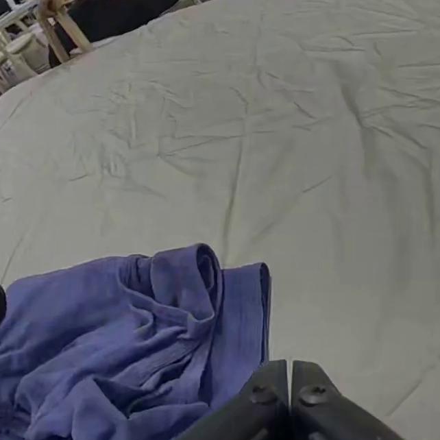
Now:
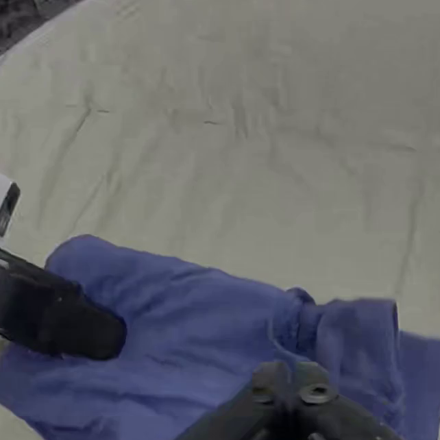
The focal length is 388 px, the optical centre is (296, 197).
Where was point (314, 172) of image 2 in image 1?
[157, 183]
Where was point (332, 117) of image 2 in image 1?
[170, 137]
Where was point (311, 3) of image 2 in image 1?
[157, 51]
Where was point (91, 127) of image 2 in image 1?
[1, 214]
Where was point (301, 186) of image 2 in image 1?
[148, 197]
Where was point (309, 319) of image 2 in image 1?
[144, 270]
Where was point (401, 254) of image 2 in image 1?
[225, 216]
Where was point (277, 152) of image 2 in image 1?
[131, 179]
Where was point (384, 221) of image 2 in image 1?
[210, 197]
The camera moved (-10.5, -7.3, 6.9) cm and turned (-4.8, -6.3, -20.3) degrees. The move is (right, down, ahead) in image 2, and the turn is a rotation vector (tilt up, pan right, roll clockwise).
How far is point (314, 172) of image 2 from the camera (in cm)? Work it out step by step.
In image 1: (157, 183)
Lens distortion: too large to triangulate
Depth by eye ≈ 36.1 cm
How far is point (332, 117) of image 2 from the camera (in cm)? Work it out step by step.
In image 1: (170, 137)
Lens distortion: too large to triangulate
Depth by eye ≈ 41.6 cm
